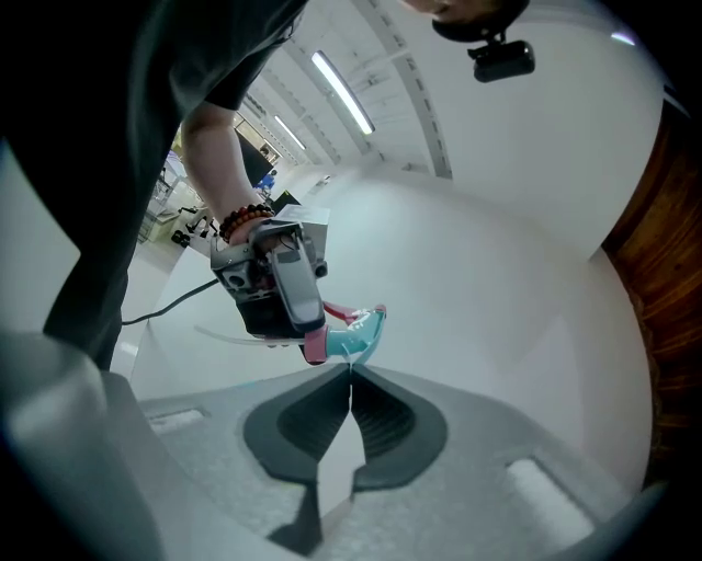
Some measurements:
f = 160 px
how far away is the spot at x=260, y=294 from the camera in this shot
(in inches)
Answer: Somewhere near 7.0 in.
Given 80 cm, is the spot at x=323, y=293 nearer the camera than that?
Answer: Nope
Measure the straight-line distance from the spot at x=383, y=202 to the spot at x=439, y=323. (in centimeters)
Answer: Straight line: 162.1 cm.
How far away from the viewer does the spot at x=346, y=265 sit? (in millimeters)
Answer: Its depth is about 1822 mm.
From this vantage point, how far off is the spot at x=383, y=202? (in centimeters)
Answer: Roughly 199.0 cm from the viewpoint.
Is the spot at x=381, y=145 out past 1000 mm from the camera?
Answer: Yep
